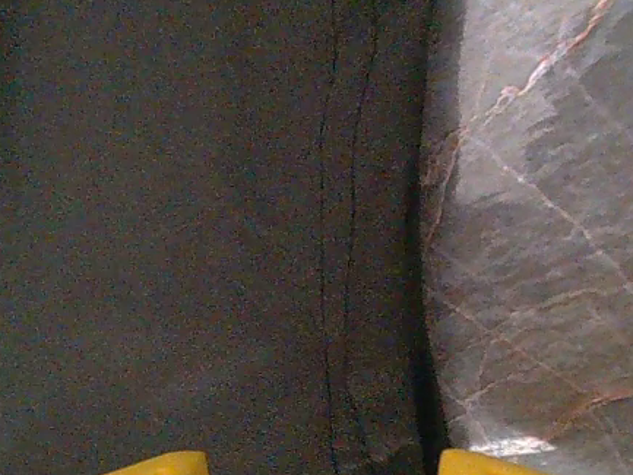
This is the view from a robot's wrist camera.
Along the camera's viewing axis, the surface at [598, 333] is 8.9 centimetres out.
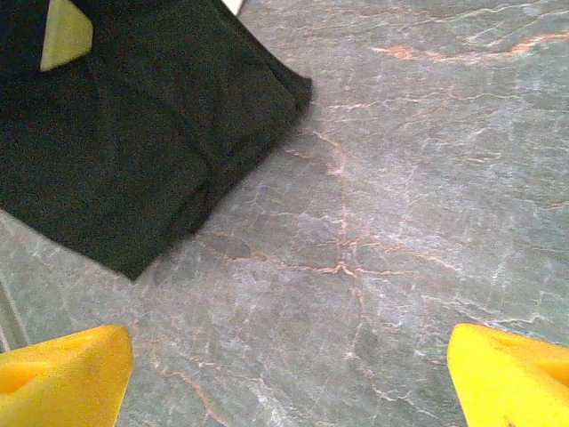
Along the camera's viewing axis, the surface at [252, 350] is 23.2 centimetres out.
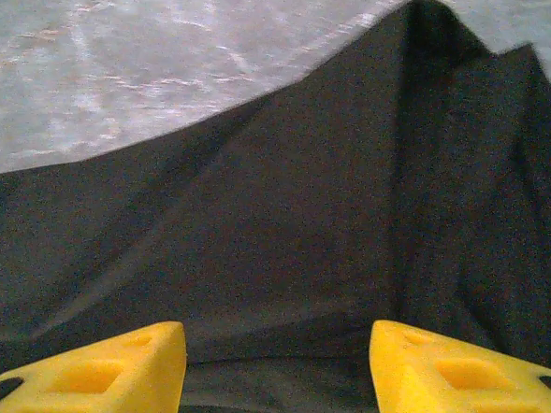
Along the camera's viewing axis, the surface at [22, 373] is 6.6 centimetres out.
